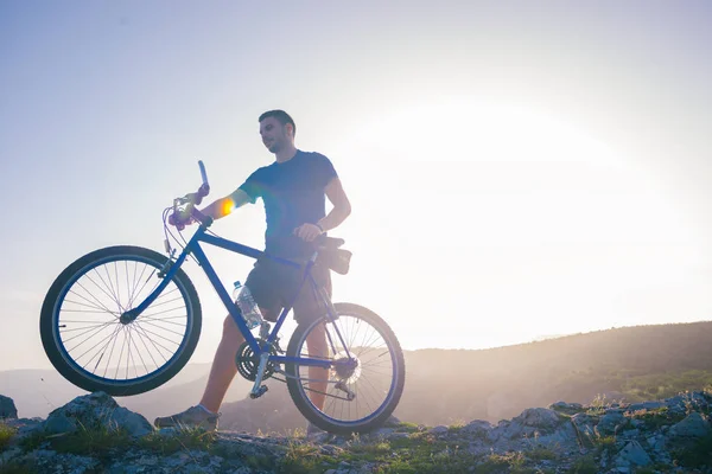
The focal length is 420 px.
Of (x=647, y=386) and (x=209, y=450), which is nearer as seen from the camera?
(x=209, y=450)

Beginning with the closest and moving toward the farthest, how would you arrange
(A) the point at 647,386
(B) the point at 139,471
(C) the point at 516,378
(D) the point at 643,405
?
(B) the point at 139,471 < (D) the point at 643,405 < (A) the point at 647,386 < (C) the point at 516,378

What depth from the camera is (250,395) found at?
3889mm

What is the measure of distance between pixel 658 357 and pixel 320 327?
3305 centimetres

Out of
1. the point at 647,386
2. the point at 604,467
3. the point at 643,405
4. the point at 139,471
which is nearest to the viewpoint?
the point at 139,471

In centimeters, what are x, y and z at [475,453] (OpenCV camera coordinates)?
(123, 224, 429)

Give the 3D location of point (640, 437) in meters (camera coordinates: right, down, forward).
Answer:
(2.80, 1.98, 4.08)

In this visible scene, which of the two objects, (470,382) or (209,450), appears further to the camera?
(470,382)

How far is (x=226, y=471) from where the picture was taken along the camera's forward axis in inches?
132

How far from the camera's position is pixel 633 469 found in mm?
3508

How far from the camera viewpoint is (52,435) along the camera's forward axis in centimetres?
329

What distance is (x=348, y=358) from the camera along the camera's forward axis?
469cm

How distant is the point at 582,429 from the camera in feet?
14.8

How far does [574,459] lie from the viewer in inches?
152

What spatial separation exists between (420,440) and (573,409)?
2.38 m

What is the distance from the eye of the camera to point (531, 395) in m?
29.5

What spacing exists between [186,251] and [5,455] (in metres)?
2.12

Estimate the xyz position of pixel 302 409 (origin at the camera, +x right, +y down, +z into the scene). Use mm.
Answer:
(-571, 1827, 4391)

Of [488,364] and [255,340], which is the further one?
[488,364]

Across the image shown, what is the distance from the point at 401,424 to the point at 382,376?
2.43 ft

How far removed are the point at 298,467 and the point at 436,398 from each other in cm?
3238

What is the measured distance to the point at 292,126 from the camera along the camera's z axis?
217 inches

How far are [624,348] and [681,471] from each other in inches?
1341
